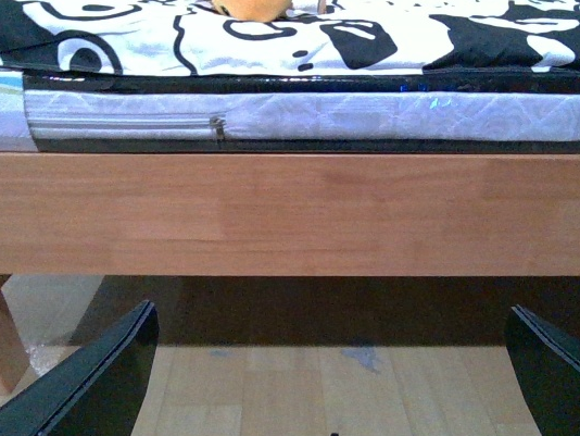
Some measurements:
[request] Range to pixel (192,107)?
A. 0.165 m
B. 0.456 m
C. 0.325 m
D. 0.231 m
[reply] B
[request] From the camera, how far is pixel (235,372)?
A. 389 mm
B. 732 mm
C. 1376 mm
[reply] B
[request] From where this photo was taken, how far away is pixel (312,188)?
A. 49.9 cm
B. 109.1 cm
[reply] A
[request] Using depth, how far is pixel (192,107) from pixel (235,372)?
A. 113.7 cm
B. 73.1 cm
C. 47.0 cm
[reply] C
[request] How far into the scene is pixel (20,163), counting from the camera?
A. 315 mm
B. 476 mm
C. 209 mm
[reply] B
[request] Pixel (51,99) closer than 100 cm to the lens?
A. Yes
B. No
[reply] A
